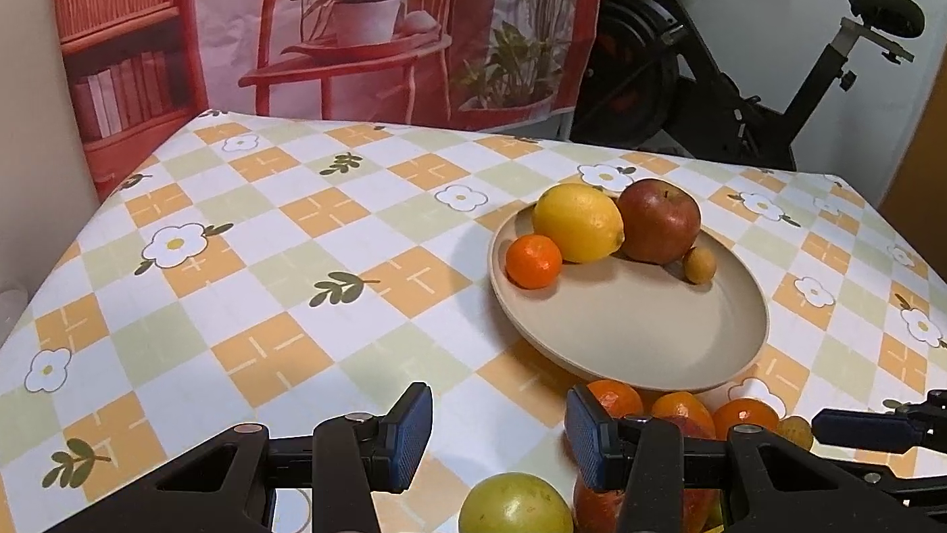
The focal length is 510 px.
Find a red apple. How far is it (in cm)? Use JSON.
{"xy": [662, 217], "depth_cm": 34.2}
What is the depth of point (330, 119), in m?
0.881
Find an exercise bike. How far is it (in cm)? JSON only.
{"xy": [633, 95], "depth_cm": 136.8}
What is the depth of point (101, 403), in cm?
21.9
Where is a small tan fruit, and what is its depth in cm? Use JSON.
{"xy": [700, 262], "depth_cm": 35.2}
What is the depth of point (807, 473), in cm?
7.4
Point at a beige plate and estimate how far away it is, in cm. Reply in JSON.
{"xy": [614, 318], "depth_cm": 32.6}
